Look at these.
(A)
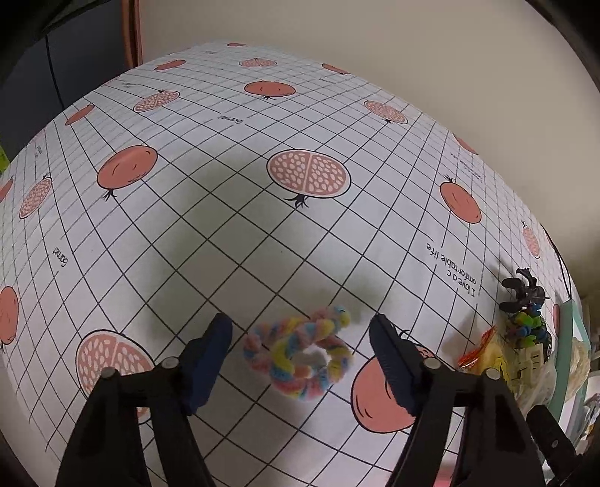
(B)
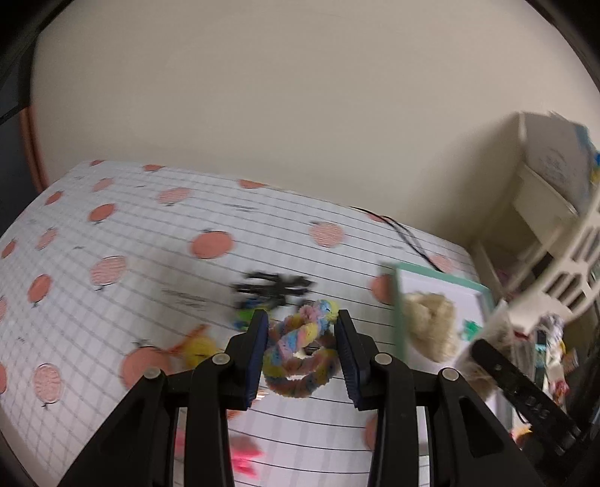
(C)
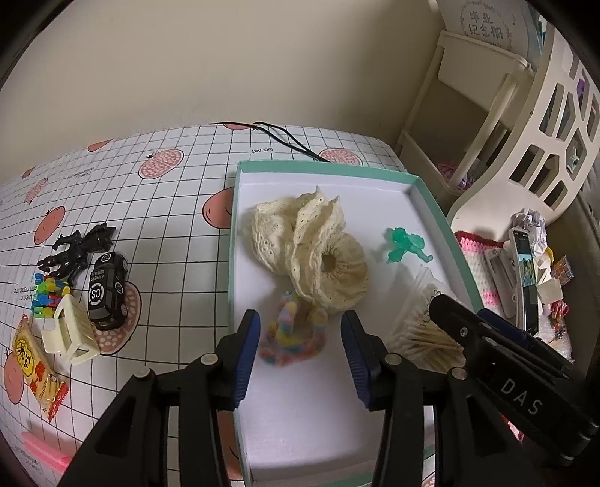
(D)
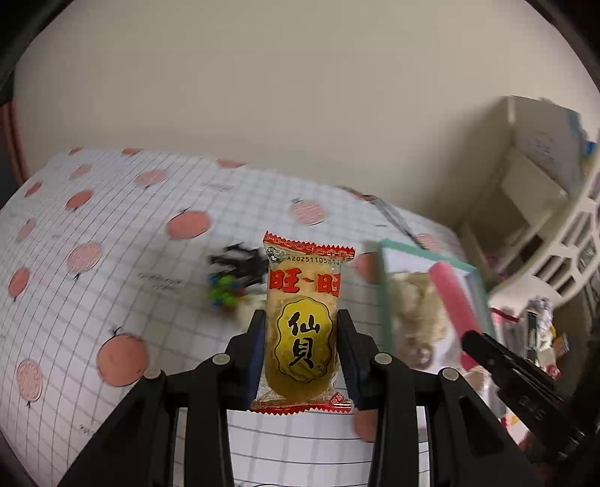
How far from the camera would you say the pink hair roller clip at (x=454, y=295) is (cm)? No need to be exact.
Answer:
17
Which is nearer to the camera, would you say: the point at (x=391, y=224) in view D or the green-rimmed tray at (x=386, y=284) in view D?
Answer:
green-rimmed tray at (x=386, y=284) in view D
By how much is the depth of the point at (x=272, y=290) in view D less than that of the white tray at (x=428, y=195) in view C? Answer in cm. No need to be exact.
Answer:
14
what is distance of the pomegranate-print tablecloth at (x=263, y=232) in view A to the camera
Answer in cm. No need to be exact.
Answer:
15
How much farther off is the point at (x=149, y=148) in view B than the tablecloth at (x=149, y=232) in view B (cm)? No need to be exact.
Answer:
19
